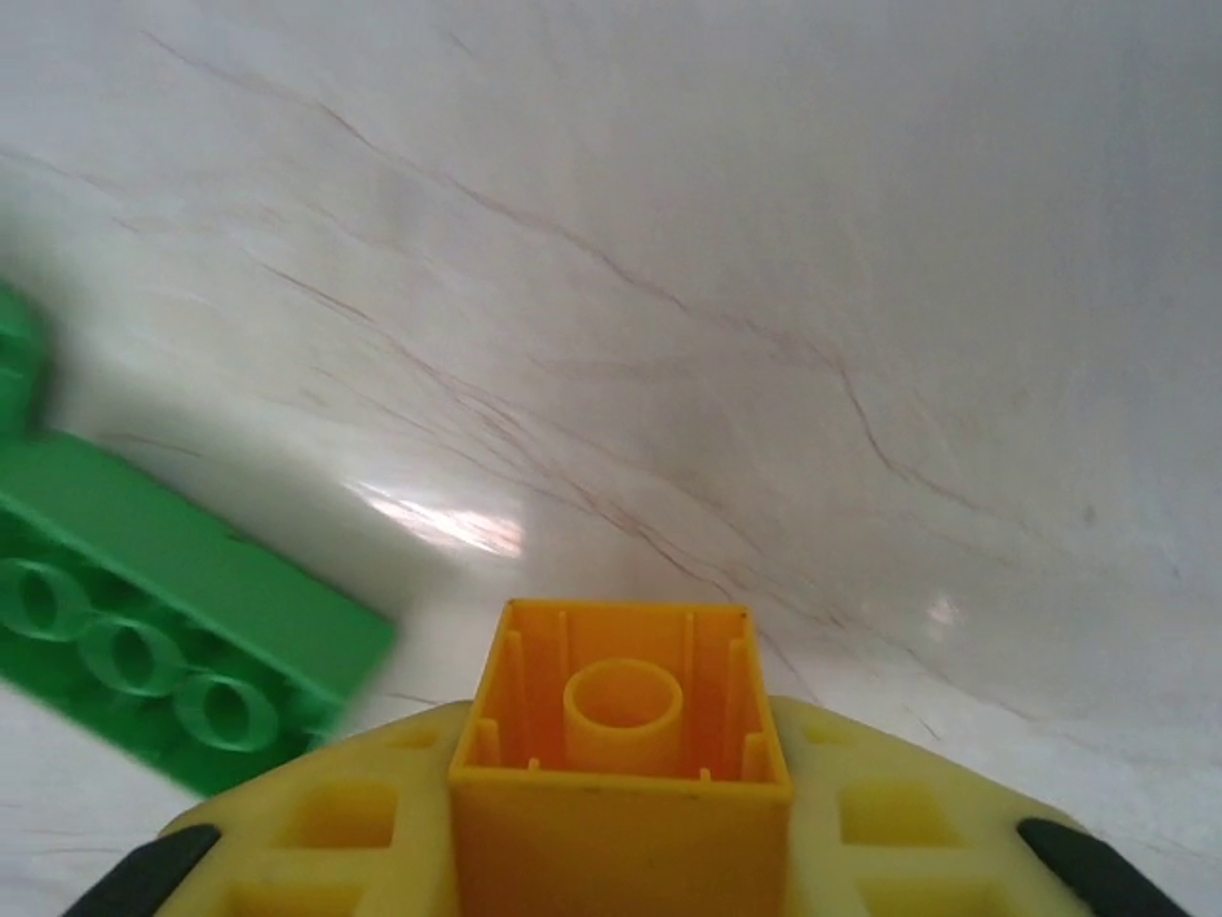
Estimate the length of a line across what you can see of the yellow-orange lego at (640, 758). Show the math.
True size ~ 3.1 cm
Edges: (455, 758), (781, 758)
Size in the image = 781 - 455 = 326 px
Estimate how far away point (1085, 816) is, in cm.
11.6
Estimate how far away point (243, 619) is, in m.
0.108
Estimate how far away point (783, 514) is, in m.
0.109
